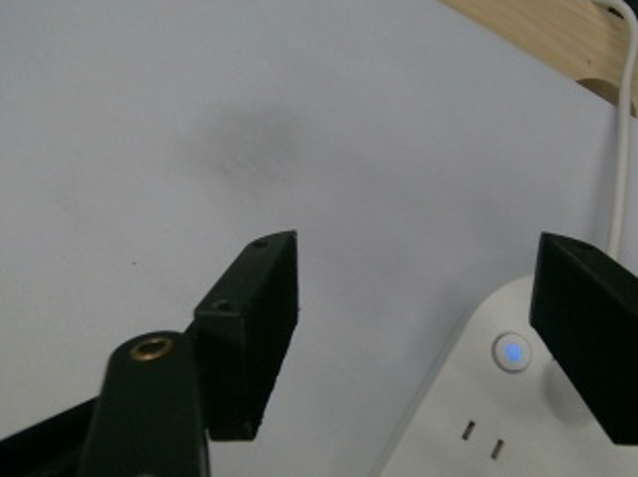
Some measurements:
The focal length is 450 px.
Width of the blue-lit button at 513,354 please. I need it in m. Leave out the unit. 0.015
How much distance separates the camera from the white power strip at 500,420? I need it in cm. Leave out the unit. 17.5
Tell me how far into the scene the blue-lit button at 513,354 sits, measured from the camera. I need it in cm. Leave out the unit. 18.4
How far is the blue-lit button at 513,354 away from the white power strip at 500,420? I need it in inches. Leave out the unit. 1.0
